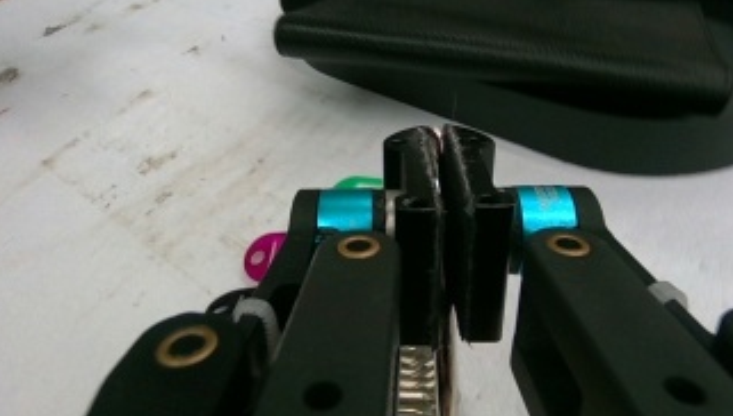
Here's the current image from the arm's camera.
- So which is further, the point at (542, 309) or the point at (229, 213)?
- the point at (229, 213)
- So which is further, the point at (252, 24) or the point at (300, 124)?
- the point at (252, 24)
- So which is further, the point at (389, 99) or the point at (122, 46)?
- the point at (122, 46)
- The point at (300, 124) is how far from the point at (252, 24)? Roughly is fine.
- roughly 136 mm
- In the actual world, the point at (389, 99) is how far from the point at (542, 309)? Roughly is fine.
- roughly 208 mm
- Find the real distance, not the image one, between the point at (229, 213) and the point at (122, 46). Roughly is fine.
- roughly 225 mm
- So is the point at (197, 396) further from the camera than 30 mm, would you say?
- yes
